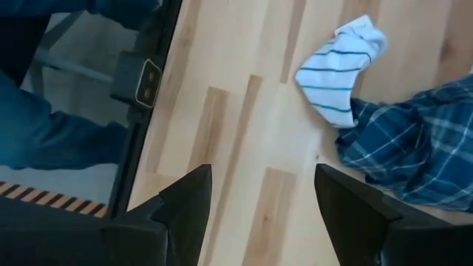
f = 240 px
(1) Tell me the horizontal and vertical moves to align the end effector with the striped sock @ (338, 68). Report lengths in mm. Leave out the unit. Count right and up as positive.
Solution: (90, 33)
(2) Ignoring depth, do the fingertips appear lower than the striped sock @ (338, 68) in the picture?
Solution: yes
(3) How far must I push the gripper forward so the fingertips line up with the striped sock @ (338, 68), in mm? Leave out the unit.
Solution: 154
